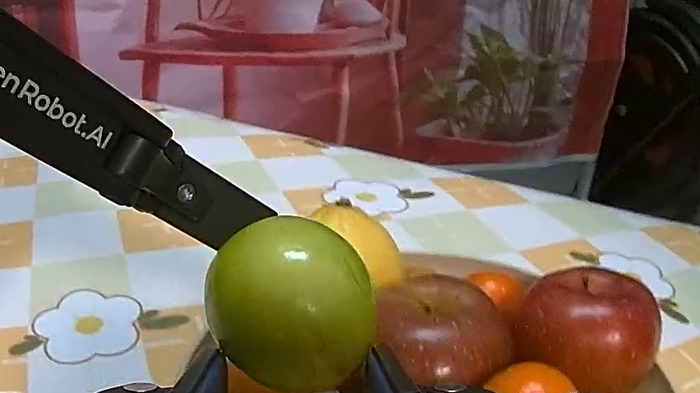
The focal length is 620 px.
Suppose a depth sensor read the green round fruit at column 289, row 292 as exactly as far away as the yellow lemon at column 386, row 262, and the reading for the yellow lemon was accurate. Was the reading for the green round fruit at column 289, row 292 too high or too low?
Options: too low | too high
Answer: too high
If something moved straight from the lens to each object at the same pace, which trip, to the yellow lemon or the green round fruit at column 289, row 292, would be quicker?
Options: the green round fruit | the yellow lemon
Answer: the green round fruit
